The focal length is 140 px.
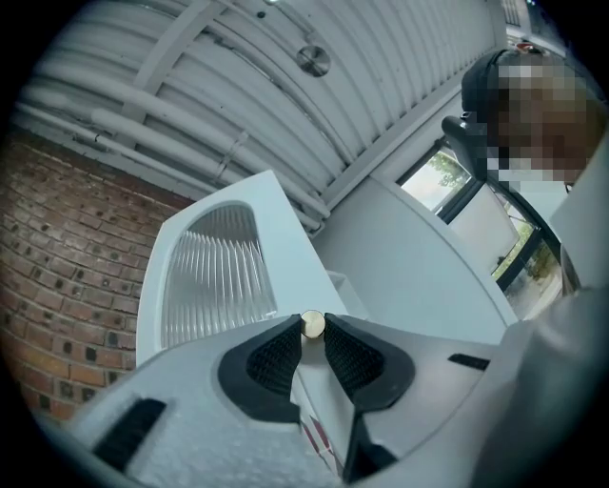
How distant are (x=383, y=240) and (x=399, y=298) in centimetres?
48.6

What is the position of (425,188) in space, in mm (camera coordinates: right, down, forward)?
(1366, -644, 1336)

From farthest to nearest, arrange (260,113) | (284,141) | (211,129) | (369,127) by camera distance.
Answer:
(369,127) → (284,141) → (260,113) → (211,129)

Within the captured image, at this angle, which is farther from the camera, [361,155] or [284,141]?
[361,155]

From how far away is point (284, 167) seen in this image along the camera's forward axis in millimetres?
1243

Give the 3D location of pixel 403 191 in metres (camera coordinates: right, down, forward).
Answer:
(0.865, -0.475, 1.118)

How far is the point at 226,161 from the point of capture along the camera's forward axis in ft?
2.41

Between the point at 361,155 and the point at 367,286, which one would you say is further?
the point at 361,155

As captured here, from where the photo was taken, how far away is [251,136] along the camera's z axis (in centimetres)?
93.7

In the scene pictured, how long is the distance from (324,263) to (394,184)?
103.6 cm

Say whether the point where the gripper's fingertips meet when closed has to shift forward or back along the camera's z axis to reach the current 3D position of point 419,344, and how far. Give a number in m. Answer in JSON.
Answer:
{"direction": "back", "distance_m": 0.059}

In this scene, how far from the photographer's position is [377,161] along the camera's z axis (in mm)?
1272

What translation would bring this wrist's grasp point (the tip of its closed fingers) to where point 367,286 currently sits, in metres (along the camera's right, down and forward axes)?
(0.493, 0.305, 1.022)

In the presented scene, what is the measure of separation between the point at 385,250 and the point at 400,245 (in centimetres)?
12.2

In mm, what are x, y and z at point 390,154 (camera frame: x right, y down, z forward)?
(864, -931, 1247)

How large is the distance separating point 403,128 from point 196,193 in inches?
76.60

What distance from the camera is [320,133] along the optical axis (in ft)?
3.68

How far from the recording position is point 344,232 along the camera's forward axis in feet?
4.62

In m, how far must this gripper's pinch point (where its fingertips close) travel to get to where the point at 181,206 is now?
0.99

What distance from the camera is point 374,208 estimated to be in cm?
126.5

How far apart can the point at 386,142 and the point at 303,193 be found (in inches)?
41.88

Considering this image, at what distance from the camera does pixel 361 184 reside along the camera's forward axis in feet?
4.65

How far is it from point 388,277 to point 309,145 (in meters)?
1.33

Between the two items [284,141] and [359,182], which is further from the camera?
[359,182]

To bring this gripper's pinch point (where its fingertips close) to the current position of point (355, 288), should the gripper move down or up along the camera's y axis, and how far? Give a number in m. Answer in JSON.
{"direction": "down", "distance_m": 0.337}

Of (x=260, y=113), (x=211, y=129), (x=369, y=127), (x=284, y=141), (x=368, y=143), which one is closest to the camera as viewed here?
(x=211, y=129)

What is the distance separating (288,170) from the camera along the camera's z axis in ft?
4.19
